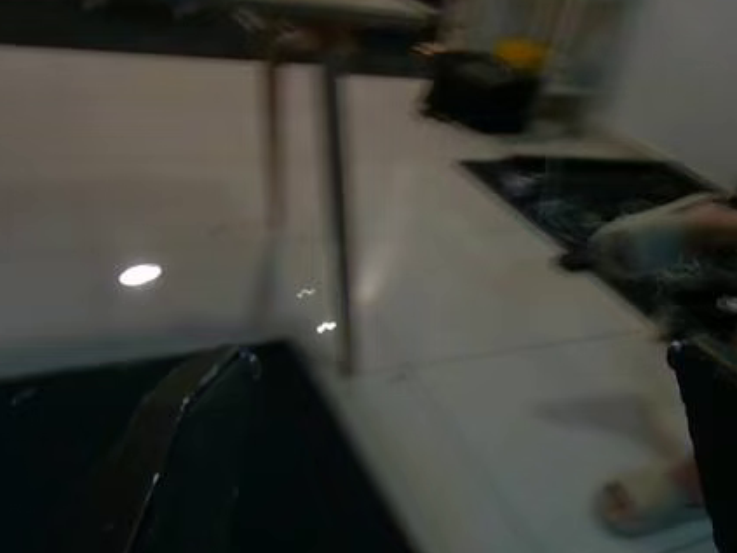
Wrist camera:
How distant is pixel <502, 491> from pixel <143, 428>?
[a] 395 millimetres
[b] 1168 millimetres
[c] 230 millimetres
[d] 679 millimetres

[b] 1168 millimetres

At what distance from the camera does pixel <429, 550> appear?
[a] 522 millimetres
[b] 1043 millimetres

[b] 1043 millimetres

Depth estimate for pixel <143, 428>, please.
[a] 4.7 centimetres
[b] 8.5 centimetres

[b] 8.5 centimetres

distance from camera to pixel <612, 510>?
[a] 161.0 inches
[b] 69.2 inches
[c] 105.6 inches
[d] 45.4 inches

[d] 45.4 inches

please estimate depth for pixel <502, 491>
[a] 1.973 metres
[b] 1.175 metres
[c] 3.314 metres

[b] 1.175 metres

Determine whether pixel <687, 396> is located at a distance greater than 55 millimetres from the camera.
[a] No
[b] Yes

[b] Yes

